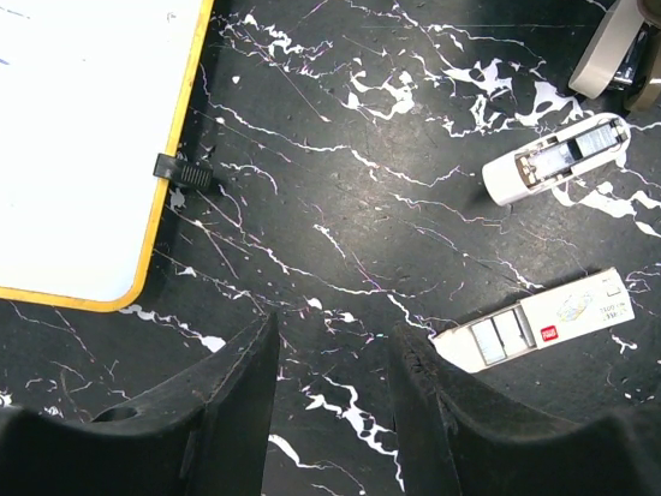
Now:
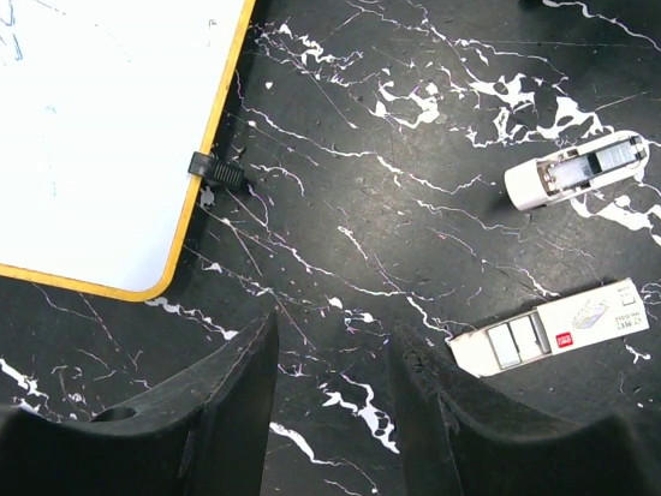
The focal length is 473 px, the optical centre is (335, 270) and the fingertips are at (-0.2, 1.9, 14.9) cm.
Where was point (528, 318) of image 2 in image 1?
[512, 312]
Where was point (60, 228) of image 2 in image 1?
[20, 240]
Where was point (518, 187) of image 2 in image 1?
[497, 185]
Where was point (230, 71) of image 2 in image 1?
[193, 66]
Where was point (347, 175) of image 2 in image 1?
[322, 171]
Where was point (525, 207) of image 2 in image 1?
[505, 202]
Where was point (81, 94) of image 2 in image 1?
[33, 97]
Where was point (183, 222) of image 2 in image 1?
[152, 227]
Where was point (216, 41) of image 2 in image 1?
[176, 35]
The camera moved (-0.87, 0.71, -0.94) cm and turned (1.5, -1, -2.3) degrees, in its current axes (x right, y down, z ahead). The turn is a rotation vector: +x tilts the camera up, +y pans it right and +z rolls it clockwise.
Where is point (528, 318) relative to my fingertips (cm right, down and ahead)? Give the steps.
In image 1: (512, 312)
Lens distortion: small
Corrected for the turn = (512, 312) rotated by (-1.5, 1, 2.3) degrees = (520, 332)
Shift in y = 332 - 318 = 14 px
Pixels from centre = 332 - 270 = 62 px
Depth = (focal length · move down - pixels from centre · move ahead) / shift = (473 · 0.71 - 62 · (-0.94)) / 14 = (335.83 - (-58.28)) / 14 = 394.11 / 14 = 28.2 cm
Right of the camera = (x - centre x) · depth / focal length = (528 - 335) · 28.2 / 473 = 11.5 cm
Down from the camera = (y - centre y) · depth / focal length = (318 - 270) · 28.2 / 473 = 2.9 cm
Offset = (right, down, depth) - fingertips = (11.5, 2.9, 28.2) - (-0.2, 1.9, 14.9) = (11.7, 1.0, 13.3) cm
Between the fingers? no
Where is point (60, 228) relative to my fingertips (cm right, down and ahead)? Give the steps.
In image 1: (20, 240)
Lens distortion: small
Corrected for the turn = (20, 240) rotated by (-1.5, 1, 2.3) degrees = (33, 240)
Shift in x = 33 - 60 = -27 px
Pixels from centre = 33 - 335 = -302 px
Depth = (focal length · move right - pixels from centre · move ahead) / shift = (473 · (-0.87) - (-302) · (-0.94)) / (-27) = (-411.51 - 283.88) / (-27) = -695.39 / (-27) = 25.8 cm
Right of the camera ≈ -15.2 cm
Down from the camera ≈ -2.3 cm
Offset = (right, down, depth) - fingertips = (-15.2, -2.3, 25.8) - (-0.2, 1.9, 14.9) = (-15.0, -4.2, 10.9) cm
Between the fingers? no
